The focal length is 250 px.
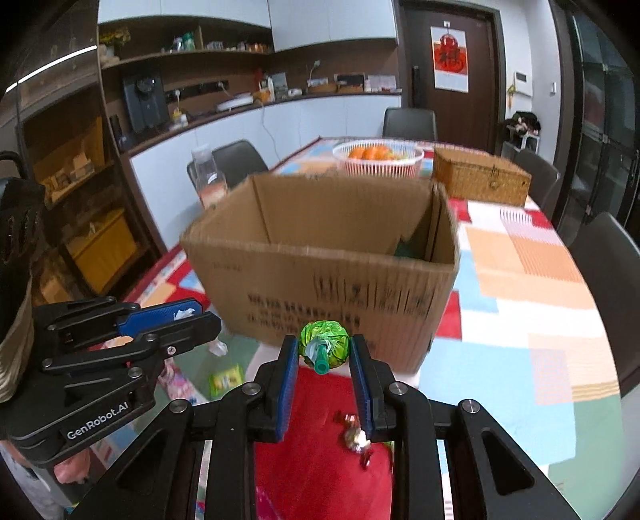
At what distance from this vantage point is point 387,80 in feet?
5.12

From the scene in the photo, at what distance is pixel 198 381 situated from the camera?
9.79 inches

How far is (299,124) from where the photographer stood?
1.85 m

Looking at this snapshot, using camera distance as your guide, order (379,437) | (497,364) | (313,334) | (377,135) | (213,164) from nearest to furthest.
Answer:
(379,437)
(313,334)
(497,364)
(213,164)
(377,135)

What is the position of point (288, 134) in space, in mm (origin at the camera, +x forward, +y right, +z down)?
(1741, -282, -1137)

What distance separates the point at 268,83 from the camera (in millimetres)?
1420

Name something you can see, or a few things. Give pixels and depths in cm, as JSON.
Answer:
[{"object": "box", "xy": [320, 256], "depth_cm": 15.2}, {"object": "green lollipop", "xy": [324, 344], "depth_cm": 10.8}]

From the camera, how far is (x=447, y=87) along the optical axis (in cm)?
156.3

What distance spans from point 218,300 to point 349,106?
6.518ft

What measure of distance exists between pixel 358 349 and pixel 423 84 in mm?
2524

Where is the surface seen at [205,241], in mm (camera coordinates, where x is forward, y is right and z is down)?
(184, -96, -28)

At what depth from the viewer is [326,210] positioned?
0.964ft

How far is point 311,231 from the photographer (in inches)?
12.74

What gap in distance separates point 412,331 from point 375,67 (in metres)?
2.32

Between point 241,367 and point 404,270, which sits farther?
point 241,367

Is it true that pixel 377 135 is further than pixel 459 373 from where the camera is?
Yes

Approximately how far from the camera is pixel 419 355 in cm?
19.7

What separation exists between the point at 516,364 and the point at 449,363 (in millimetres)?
92
